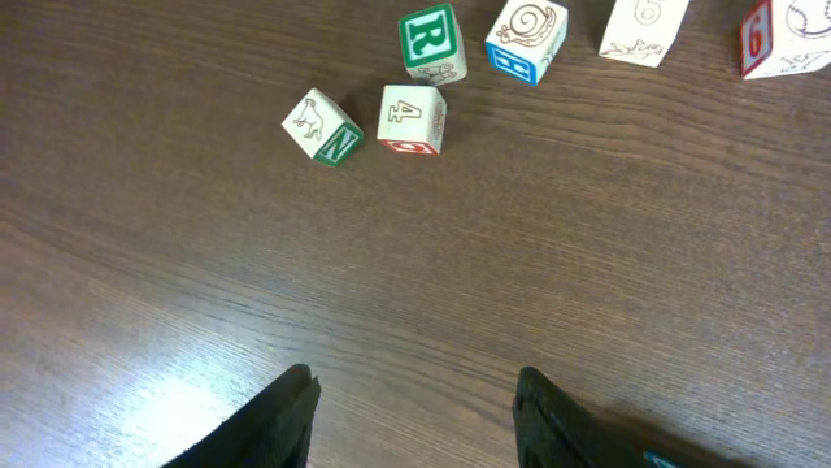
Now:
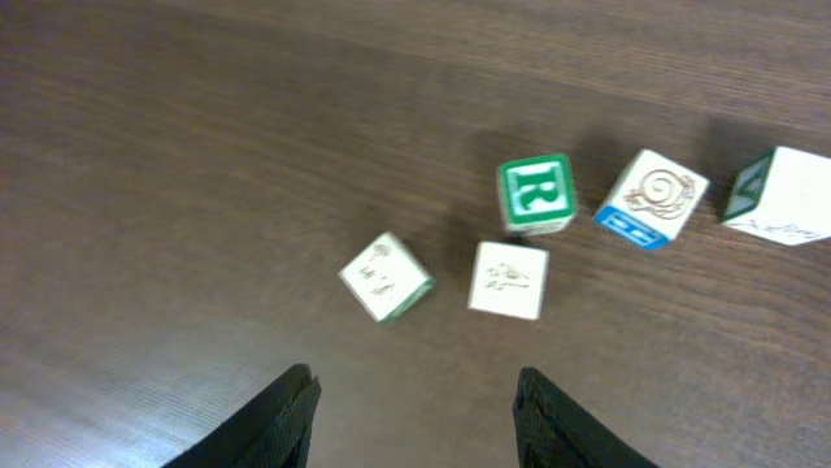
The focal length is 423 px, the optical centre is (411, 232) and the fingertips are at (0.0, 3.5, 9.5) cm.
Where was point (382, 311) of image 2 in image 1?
[313, 150]
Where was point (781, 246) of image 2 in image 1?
[648, 69]
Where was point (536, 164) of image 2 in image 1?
[427, 15]
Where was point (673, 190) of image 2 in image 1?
[537, 21]
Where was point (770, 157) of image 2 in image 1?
out of view
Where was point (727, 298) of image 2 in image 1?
[600, 120]
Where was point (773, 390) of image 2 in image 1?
[632, 191]
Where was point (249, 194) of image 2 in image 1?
[219, 80]
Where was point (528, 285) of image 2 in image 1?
[420, 116]
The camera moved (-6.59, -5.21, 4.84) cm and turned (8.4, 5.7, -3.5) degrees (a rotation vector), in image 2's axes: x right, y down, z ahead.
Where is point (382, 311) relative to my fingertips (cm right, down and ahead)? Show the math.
In image 1: (313, 150)
Lens distortion: small
Corrected for the turn = (313, 150) rotated by (-8.4, -5.7, 3.5) degrees = (273, 204)
Shift in x = 273 - 382 = -109 px
Pixels from centre = 273 - 411 = -138 px
Depth = (focal length * move right - pixels from centre * move ahead) / shift = (423 * (-6.59) - (-138) * 4.84) / (-109) = (-2787.57 - (-667.92)) / (-109) = -2119.65 / (-109) = 19.4 cm
Right of the camera = (x - centre x) * depth / focal length = (382 - 411) * 19.4 / 423 = -1.3 cm
Down from the camera = (y - centre y) * depth / focal length = (311 - 232) * 19.4 / 423 = 3.6 cm
Offset = (right, down, depth) - fingertips = (-1.3, 3.6, 19.4) - (0.0, 3.5, 9.5) = (-1.3, 0.1, 9.9) cm
Would the fingertips close on that exact spot? no
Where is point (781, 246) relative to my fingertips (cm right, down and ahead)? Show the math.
In image 1: (648, 69)
Lens distortion: small
Corrected for the turn = (648, 69) rotated by (-8.4, -5.7, 3.5) degrees = (594, 155)
Shift in x = 594 - 781 = -187 px
Pixels from centre = 594 - 411 = 183 px
Depth = (focal length * move right - pixels from centre * move ahead) / shift = (423 * (-6.59) - 183 * 4.84) / (-187) = (-2787.57 - 885.72) / (-187) = -3673.29 / (-187) = 19.6 cm
Right of the camera ~ 17.3 cm
Down from the camera ~ 0.6 cm
Offset = (right, down, depth) - fingertips = (17.3, 0.6, 19.6) - (0.0, 3.5, 9.5) = (17.3, -2.9, 10.1) cm
Would the fingertips close on that exact spot? no
